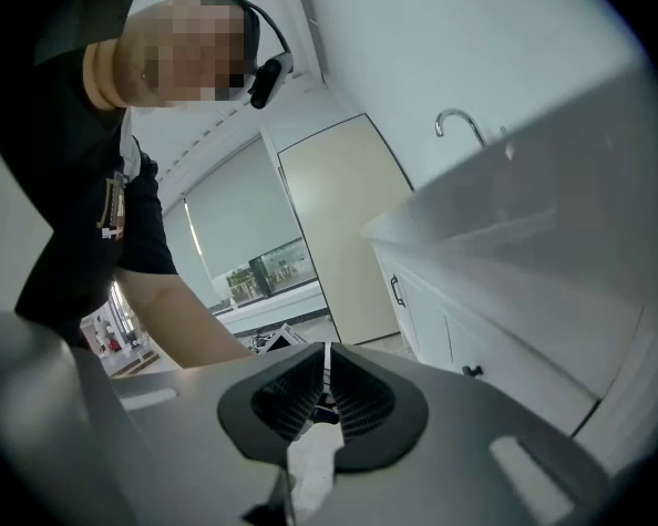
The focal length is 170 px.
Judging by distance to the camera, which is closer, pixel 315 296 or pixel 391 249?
pixel 391 249

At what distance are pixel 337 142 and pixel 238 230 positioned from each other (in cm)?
172.8

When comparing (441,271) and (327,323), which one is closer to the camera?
(441,271)

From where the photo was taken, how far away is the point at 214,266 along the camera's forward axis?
233.7 centimetres

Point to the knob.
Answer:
[471, 372]

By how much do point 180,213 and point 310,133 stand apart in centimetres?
257.4

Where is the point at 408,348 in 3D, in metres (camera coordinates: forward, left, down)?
(0.928, -0.498, 0.537)

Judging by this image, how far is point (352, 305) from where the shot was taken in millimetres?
1194

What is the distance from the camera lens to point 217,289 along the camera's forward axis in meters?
2.418

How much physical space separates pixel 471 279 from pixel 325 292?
114.2 cm

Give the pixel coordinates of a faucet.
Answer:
(472, 124)

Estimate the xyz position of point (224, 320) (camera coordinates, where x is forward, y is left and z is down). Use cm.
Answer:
(226.9, 161.9, 89.3)

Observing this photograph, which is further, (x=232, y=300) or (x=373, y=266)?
(x=232, y=300)

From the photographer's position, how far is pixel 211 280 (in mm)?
2394

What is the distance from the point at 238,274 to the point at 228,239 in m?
0.530

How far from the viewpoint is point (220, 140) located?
1.726 m

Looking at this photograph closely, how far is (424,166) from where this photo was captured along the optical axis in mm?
827

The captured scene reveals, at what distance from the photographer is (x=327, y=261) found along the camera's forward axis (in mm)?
1247

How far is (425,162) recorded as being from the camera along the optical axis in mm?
794
